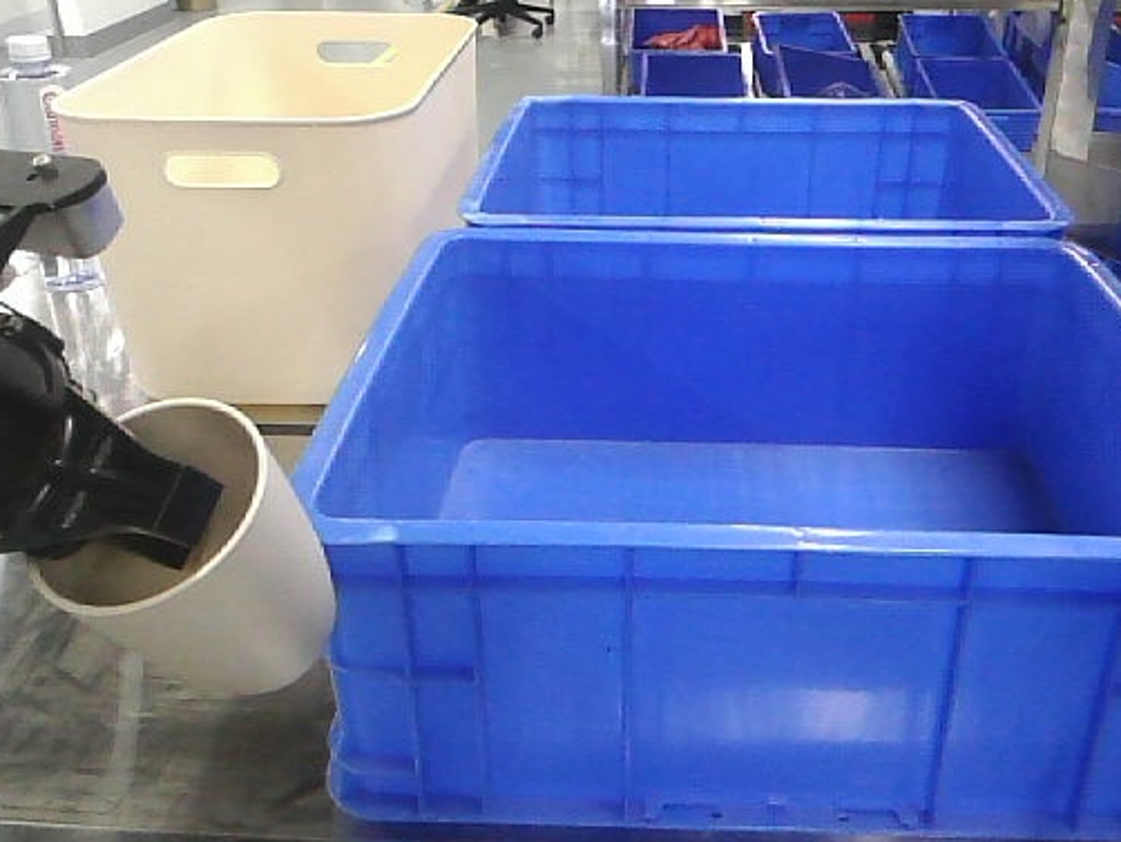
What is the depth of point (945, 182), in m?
1.034
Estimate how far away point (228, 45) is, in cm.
105.1
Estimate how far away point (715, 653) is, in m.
0.473
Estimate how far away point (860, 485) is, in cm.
74.1
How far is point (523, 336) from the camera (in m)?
0.749
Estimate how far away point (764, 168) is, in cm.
104.7
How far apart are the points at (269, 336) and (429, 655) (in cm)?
41.0
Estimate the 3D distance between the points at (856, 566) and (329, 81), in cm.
82.4
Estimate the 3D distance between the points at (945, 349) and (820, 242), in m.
0.114
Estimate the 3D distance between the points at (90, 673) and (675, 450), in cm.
38.2
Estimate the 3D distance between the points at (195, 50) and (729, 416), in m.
0.607
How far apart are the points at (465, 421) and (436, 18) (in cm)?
47.1
